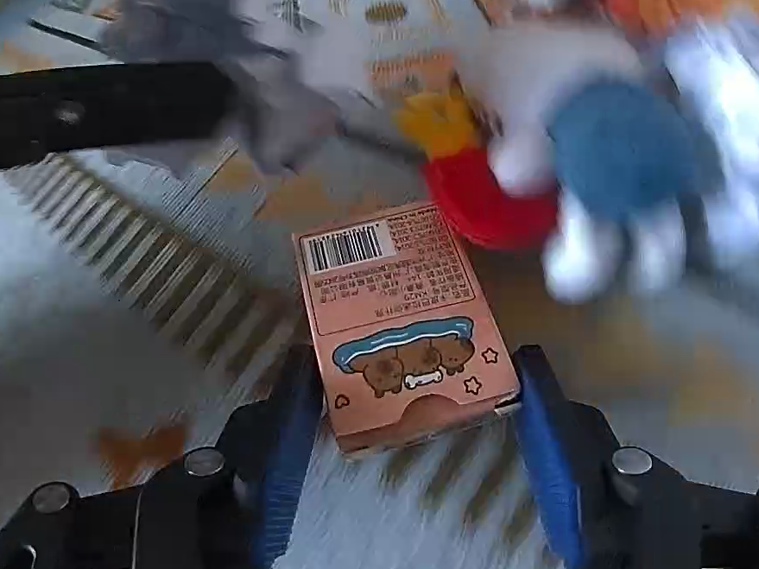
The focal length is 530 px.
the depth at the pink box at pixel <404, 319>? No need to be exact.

about 0.11 m

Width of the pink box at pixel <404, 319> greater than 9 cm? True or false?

false

